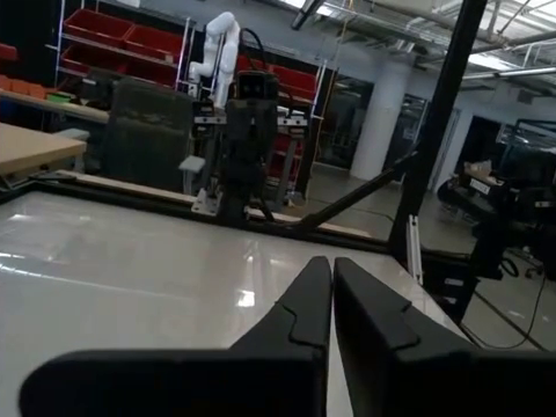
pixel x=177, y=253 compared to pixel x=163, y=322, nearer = Pixel x=163, y=322
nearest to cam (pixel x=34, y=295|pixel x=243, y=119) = Pixel x=34, y=295
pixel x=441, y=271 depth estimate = 0.814 m
